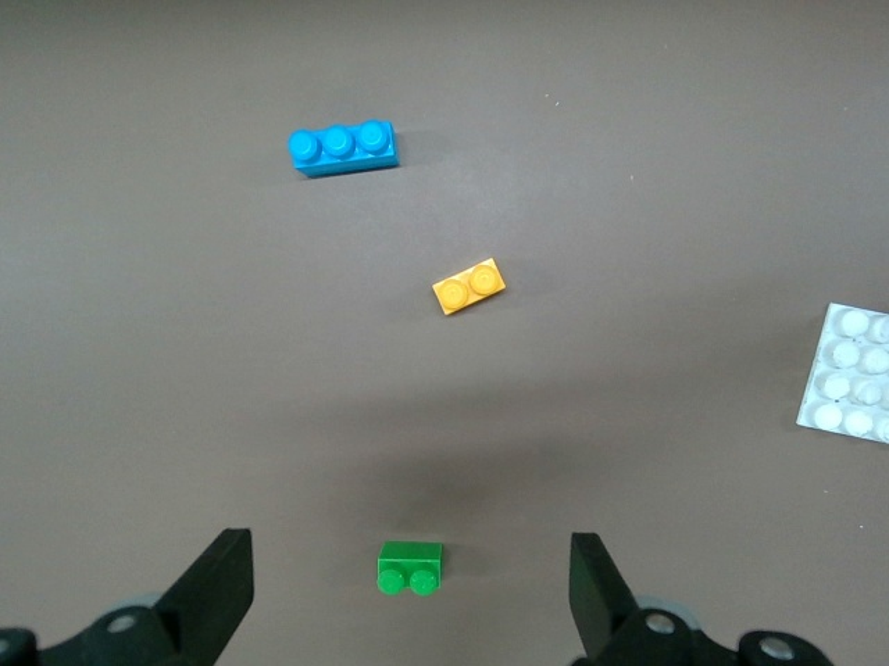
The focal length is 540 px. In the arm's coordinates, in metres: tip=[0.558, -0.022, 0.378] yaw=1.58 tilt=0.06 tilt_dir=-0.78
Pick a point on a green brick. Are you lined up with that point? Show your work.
Green brick: pixel (406, 562)
Where the gripper would land: (456, 350)
Gap right in the picture ≈ -0.052 m
Gap up in the picture ≈ -0.206 m
Picture right, in the arm's axes = (cos(yaw), sin(yaw)) = (cos(1.58), sin(1.58)) = (-0.009, 1.000)
Picture up, in the arm's axes = (-sin(yaw), cos(yaw)) = (-1.000, -0.009)
Move = gap right × picture right + gap up × picture up = -0.052 × (-0.009, 1.000) + (-0.206) × (-1.000, -0.009) = (0.206, -0.050) m
Target = tip + move = (0.558, -0.022) + (0.206, -0.050) = (0.764, -0.072) m
Distance to move = √(0.206² + (-0.050)²) = 0.212 m
Lined up (within 0.02 m)? 0.212 ≥ 0.02, so no
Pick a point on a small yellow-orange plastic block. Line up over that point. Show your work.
Small yellow-orange plastic block: pixel (477, 283)
Where the gripper would land: (456, 350)
Gap right in the picture ≈ 0.022 m
Gap up in the picture ≈ 0.067 m
Picture right, in the arm's axes = (cos(yaw), sin(yaw)) = (cos(1.58), sin(1.58)) = (-0.009, 1.000)
Picture up, in the arm's axes = (-sin(yaw), cos(yaw)) = (-1.000, -0.009)
Move = gap right × picture right + gap up × picture up = 0.022 × (-0.009, 1.000) + 0.067 × (-1.000, -0.009) = (-0.067, 0.021) m
Target = tip + move = (0.558, -0.022) + (-0.067, 0.021) = (0.491, -0.001) m
Distance to move = √((-0.067)² + 0.021²) = 0.070 m
Already lined up (within 0.02 m)? 0.070 ≥ 0.02, so no
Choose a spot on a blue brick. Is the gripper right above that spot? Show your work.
Blue brick: pixel (366, 146)
Where the gripper would land: (456, 350)
Gap right in the picture ≈ -0.075 m
Gap up in the picture ≈ 0.192 m
Picture right, in the arm's axes = (cos(yaw), sin(yaw)) = (cos(1.58), sin(1.58)) = (-0.009, 1.000)
Picture up, in the arm's axes = (-sin(yaw), cos(yaw)) = (-1.000, -0.009)
Move = gap right × picture right + gap up × picture up = -0.075 × (-0.009, 1.000) + 0.192 × (-1.000, -0.009) = (-0.191, -0.077) m
Target = tip + move = (0.558, -0.022) + (-0.191, -0.077) = (0.367, -0.099) m
Distance to move = √((-0.191)² + (-0.077)²) = 0.206 m
Lined up (within 0.02 m)? 0.206 ≥ 0.02, so no
